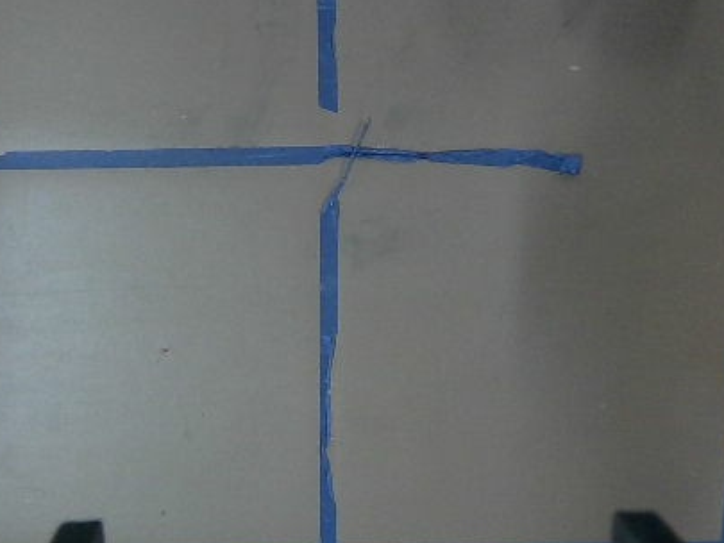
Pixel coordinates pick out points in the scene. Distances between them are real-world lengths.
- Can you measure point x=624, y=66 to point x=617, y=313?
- 5.3 inches
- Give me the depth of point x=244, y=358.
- 18.4 inches
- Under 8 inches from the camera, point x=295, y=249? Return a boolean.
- False
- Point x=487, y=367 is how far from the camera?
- 18.9 inches
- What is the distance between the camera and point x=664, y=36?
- 17.5 inches
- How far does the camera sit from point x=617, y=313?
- 18.8 inches
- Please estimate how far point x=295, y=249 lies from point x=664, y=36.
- 8.8 inches
